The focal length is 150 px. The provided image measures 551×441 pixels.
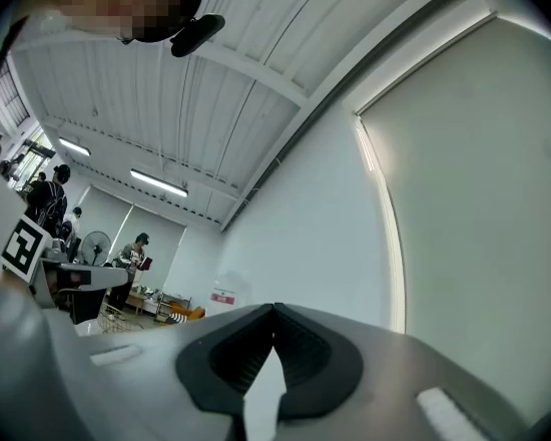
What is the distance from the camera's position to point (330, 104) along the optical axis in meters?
1.20

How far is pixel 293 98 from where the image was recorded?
116.4 cm

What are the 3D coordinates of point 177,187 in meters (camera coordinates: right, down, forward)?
(-1.773, -0.608, 2.449)

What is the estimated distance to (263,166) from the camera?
6.419 ft

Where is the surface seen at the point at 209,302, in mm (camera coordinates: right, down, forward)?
(-546, 675, 1097)

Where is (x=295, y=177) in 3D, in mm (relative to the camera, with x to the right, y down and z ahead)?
(165, -362, 1254)

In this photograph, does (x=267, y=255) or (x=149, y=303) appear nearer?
(x=267, y=255)

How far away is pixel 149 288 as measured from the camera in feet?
9.61

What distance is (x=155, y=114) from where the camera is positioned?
150.4 centimetres

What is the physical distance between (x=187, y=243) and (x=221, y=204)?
152.6 centimetres

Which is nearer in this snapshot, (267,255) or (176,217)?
(267,255)

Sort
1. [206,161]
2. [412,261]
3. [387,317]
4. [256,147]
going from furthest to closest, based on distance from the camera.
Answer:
[206,161]
[256,147]
[412,261]
[387,317]

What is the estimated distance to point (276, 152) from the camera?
172.9 cm

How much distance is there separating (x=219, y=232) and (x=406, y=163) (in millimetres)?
4392

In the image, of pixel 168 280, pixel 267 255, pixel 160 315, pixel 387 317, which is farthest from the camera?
pixel 168 280

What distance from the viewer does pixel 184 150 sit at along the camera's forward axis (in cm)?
207.1

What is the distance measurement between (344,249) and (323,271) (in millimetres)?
127

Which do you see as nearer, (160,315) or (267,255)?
(267,255)

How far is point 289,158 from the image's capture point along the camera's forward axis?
1633 mm

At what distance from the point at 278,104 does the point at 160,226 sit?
4.13m

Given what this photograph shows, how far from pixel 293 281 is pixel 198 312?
2.66m

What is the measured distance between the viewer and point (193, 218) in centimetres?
402.4

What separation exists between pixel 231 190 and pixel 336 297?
2.60 metres
